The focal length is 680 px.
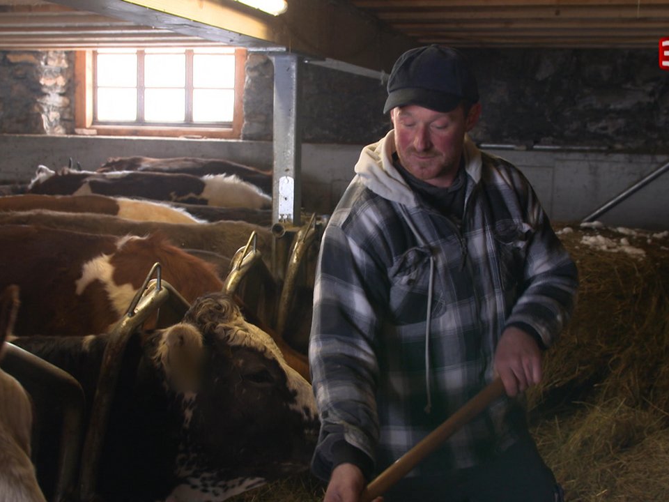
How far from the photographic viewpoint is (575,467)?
3.36m

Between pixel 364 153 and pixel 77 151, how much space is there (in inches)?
299

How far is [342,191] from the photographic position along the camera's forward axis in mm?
6924

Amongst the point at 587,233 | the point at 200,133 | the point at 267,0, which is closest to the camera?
the point at 267,0

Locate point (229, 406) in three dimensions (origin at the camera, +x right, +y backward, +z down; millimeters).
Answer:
(-298, -1940, 441)

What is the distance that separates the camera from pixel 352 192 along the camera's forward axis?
1.50 meters

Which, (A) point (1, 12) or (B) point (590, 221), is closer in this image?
(A) point (1, 12)

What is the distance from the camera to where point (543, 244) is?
1568 mm

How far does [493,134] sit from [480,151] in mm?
5458

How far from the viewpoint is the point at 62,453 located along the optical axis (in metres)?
1.67

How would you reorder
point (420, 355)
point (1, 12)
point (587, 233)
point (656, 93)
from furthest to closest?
point (656, 93) → point (587, 233) → point (1, 12) → point (420, 355)

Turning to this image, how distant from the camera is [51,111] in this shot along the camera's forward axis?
8758 mm

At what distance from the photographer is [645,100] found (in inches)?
259

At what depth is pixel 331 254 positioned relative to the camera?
1.42 m

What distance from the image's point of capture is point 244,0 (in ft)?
8.29

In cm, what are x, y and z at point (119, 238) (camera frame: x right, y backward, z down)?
(-93, -295, -6)

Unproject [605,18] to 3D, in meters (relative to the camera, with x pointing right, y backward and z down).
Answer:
(1.77, -4.50, -1.52)

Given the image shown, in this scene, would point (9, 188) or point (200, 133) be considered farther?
point (200, 133)

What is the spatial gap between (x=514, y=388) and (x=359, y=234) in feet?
1.45

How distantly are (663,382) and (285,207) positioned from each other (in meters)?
2.34

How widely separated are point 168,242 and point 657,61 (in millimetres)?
5460

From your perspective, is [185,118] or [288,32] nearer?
[288,32]

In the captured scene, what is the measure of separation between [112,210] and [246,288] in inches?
88.2
